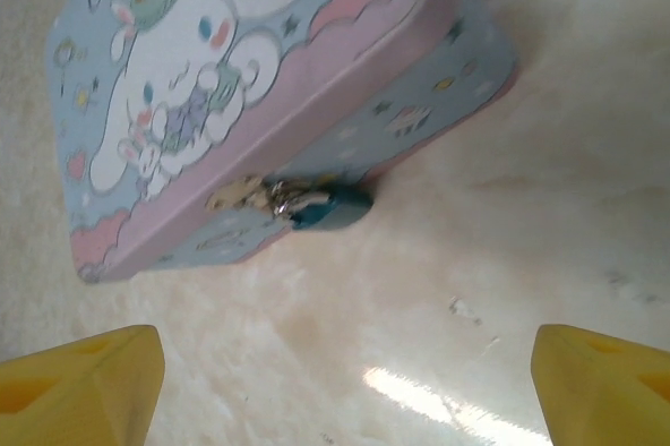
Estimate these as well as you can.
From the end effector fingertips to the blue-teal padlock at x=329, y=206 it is 0.074 metres.
